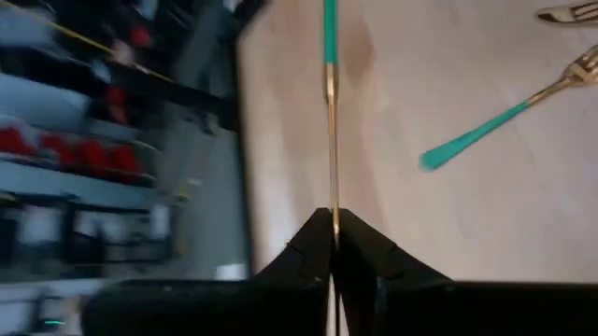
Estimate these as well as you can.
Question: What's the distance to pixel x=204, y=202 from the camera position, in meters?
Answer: 2.709 m

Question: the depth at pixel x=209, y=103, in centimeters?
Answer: 228.3 cm

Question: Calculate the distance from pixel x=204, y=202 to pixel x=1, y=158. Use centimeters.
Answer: 224.0 cm

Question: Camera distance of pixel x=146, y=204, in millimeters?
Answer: 3747 mm

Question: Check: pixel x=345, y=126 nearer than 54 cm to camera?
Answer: Yes

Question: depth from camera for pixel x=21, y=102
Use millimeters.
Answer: 3239 mm

